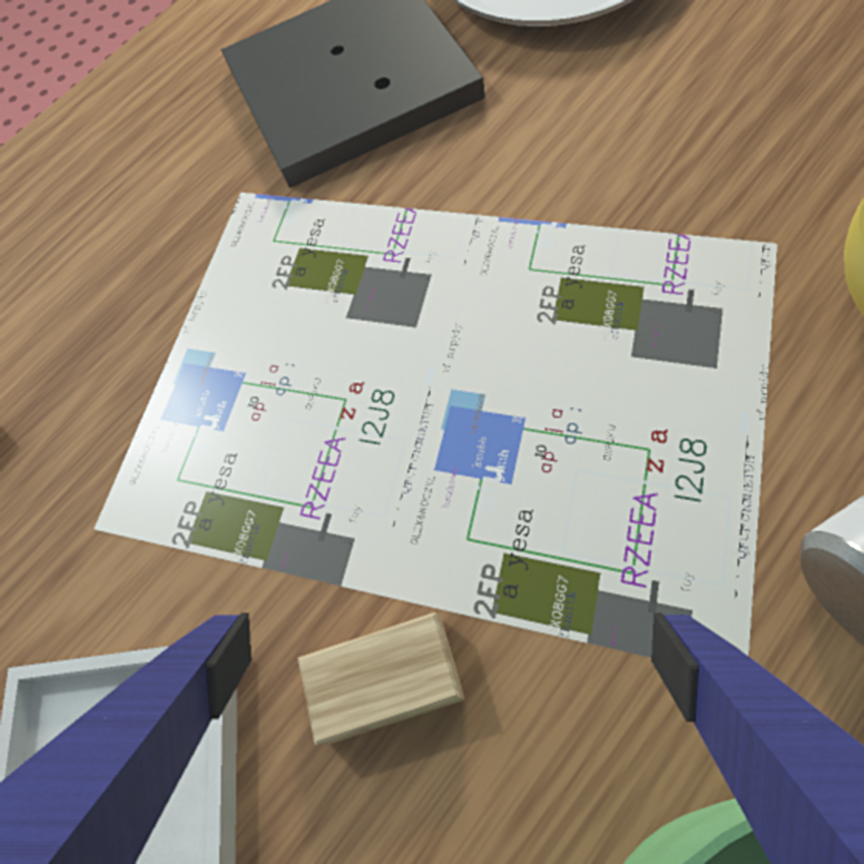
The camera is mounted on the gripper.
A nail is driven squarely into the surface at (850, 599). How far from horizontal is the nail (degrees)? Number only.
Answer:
0
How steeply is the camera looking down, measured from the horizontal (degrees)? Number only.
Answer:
65
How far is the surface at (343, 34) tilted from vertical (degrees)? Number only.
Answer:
90
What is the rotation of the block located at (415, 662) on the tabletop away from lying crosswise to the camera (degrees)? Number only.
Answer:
17
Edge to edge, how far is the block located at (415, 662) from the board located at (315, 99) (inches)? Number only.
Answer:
10.4
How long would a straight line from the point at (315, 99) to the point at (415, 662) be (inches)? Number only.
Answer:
12.9
